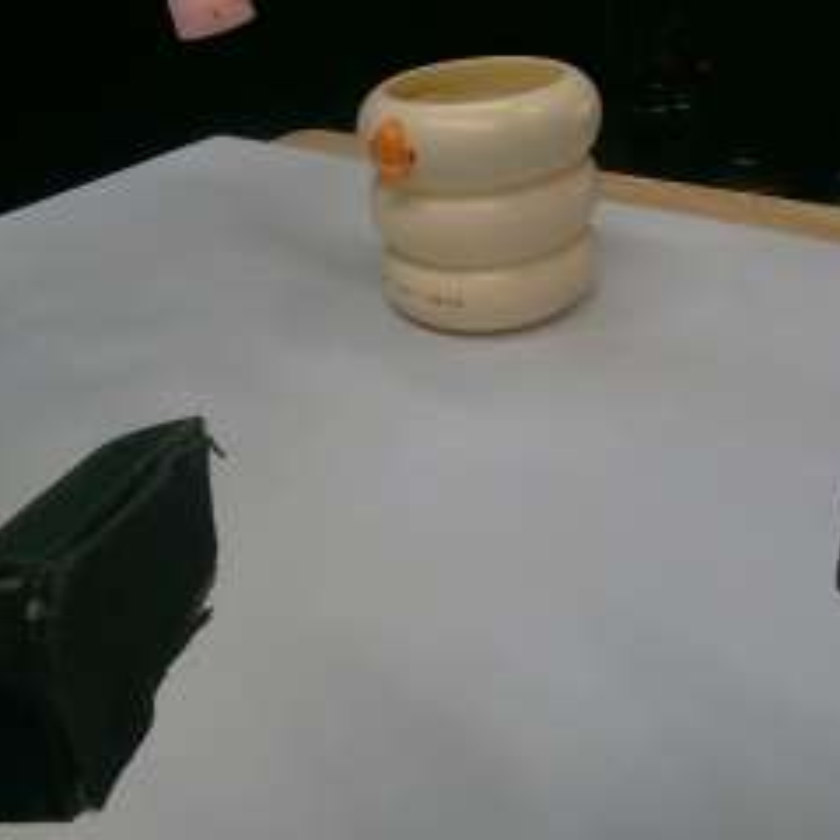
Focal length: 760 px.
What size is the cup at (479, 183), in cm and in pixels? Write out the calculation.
Physical size: about 12.5 cm
Endpoints: (479, 57), (479, 330)
Size in the image = 330 - 57 = 273 px
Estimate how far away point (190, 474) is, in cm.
8.4
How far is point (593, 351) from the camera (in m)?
0.32
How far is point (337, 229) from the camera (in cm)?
46.3
